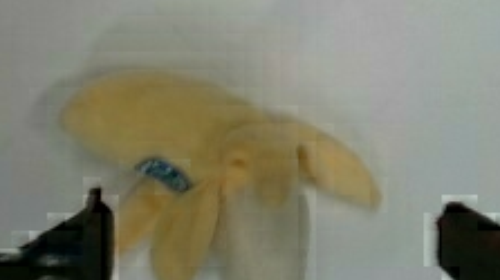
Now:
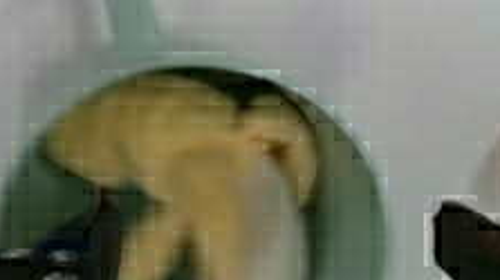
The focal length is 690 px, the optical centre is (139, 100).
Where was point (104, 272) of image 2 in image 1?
on the gripper
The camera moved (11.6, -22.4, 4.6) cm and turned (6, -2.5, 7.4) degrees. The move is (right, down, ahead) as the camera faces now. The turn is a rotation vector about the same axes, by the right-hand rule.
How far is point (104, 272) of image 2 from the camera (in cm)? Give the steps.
Same point in image 1: it moves with the camera, so can't triangulate
Depth ≈ 11.9 cm
